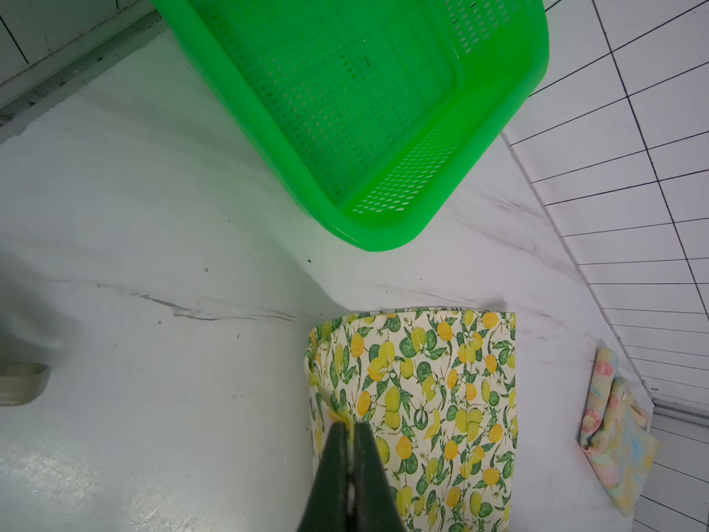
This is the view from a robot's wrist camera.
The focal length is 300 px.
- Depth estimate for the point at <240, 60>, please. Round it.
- 0.24 m
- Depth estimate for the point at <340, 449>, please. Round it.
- 0.08 m
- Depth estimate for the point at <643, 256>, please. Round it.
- 0.53 m
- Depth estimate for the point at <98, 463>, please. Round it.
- 0.19 m
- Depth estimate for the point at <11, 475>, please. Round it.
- 0.17 m
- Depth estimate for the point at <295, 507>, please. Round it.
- 0.27 m
